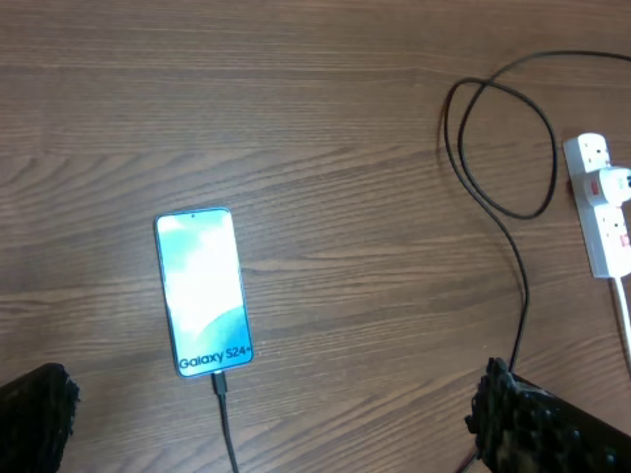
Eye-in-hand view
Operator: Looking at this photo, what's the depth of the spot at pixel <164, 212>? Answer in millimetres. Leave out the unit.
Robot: 414
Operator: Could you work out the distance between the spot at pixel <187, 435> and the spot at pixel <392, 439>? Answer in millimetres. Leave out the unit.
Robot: 227
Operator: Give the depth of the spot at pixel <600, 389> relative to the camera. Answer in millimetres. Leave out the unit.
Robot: 620
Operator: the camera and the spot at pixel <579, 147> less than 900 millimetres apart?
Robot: Yes
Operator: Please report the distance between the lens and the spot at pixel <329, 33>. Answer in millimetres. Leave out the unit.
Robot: 521
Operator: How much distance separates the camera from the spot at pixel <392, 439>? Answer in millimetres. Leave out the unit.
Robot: 482
